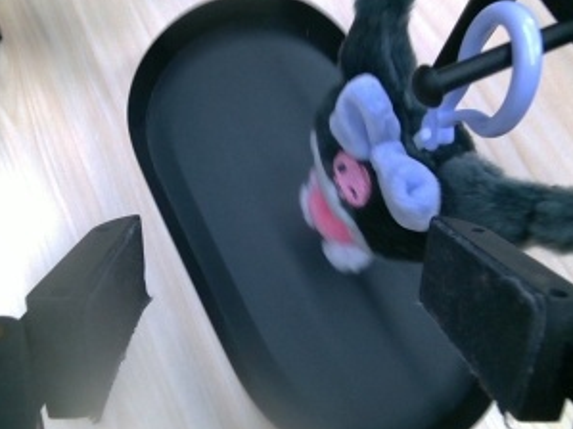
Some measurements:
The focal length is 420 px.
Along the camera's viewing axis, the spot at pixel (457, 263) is 89 mm out.
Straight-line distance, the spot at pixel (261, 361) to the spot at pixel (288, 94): 175 mm.
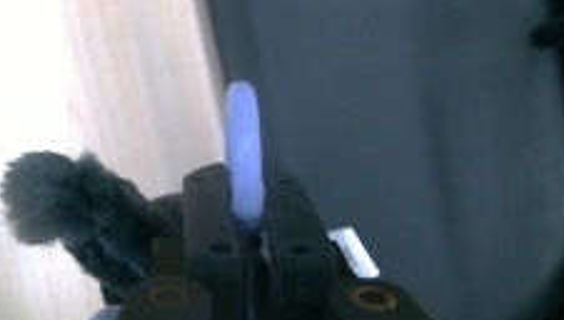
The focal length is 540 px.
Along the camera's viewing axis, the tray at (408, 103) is 268 mm out.
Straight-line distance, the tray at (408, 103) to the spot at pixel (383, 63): 22 mm.
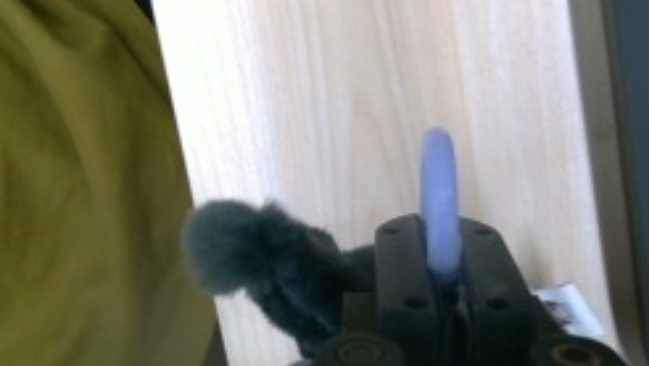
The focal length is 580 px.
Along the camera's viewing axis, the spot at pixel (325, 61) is 204 mm out.
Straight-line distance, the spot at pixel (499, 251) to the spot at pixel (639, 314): 121 mm.
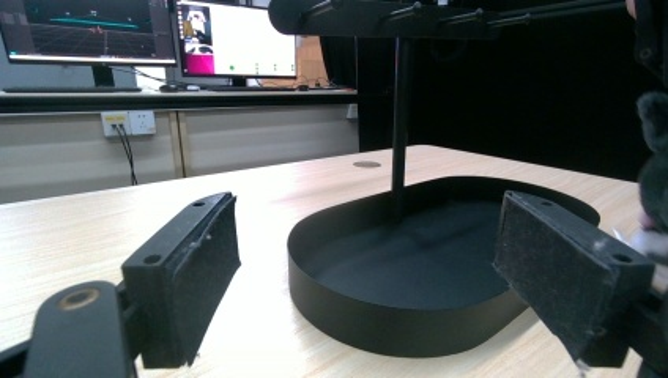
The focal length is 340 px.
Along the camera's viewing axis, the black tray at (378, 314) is 171 mm out.
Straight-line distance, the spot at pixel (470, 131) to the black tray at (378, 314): 1066 mm.
